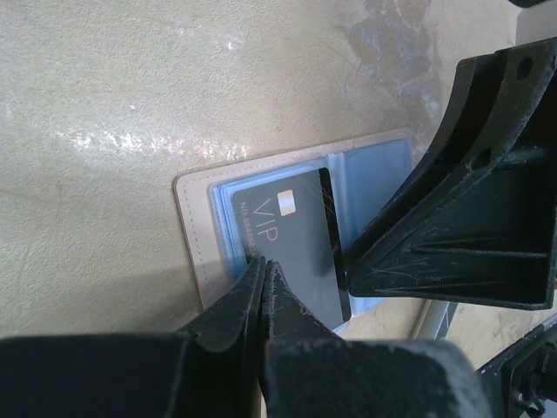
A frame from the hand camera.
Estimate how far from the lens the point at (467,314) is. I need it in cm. 30.7
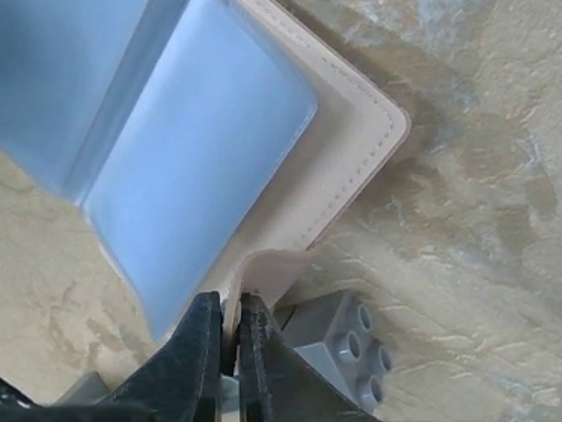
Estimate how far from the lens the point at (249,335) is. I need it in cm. 11.1
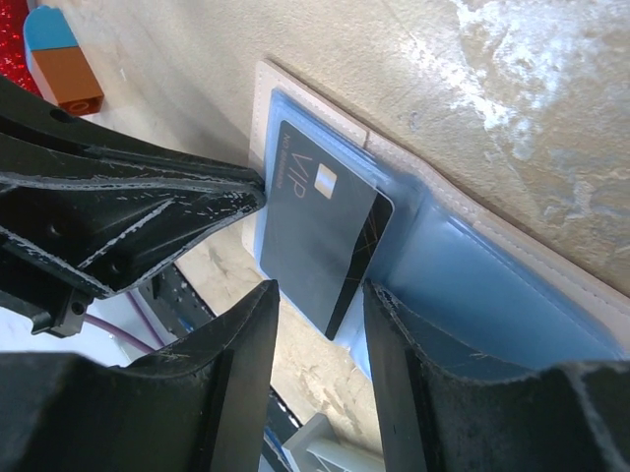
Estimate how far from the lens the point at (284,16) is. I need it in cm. 13.1
